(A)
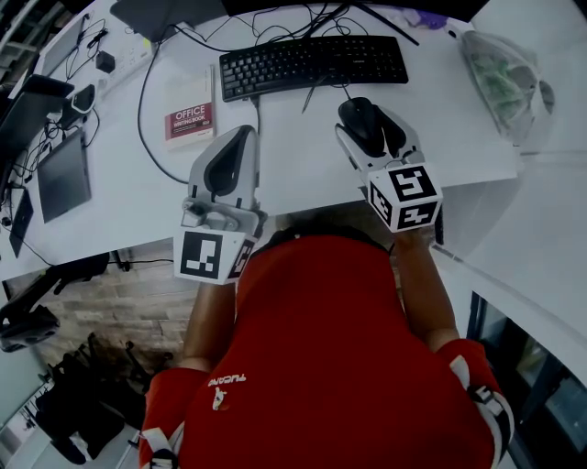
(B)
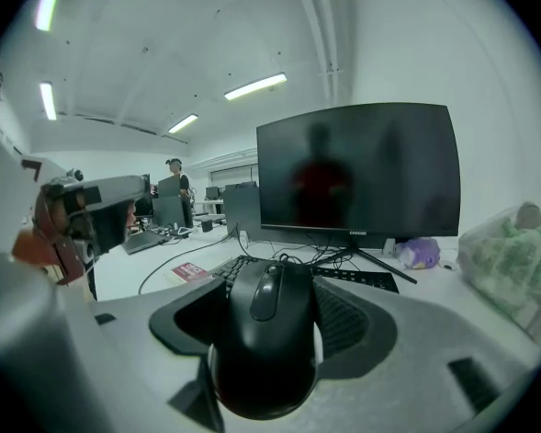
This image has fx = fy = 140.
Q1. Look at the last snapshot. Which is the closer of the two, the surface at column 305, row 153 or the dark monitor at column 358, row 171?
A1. Closer: the dark monitor at column 358, row 171

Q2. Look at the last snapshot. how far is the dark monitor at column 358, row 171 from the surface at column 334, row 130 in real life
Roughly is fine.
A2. Roughly 134 mm.

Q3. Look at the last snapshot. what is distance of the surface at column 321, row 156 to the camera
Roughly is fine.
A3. 359 mm from the camera.

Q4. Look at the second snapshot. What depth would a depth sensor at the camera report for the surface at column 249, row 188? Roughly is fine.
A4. It's about 579 mm away.

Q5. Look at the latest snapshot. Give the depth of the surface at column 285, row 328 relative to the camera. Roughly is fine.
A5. The depth is 77 mm.

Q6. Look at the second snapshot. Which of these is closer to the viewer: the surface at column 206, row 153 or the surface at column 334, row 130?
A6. The surface at column 334, row 130 is nearer.

